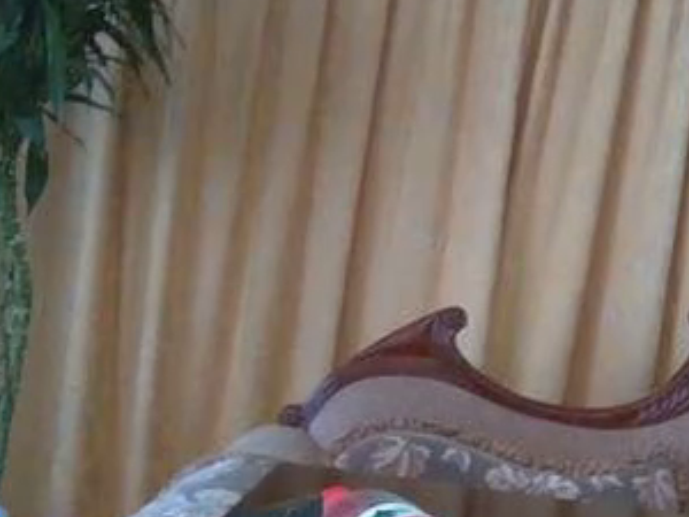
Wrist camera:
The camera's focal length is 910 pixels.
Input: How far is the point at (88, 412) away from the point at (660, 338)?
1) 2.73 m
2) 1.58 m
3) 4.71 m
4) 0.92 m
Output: 2
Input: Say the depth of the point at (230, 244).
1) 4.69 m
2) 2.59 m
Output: 2
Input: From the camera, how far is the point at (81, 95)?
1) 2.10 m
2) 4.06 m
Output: 1
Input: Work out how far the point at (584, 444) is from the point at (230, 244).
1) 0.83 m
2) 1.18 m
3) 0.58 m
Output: 2
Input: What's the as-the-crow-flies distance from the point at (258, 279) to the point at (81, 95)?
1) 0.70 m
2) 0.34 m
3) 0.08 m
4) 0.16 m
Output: 1
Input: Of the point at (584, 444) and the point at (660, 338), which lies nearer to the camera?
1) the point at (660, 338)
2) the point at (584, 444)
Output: 2
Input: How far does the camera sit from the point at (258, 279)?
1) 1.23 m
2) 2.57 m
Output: 2
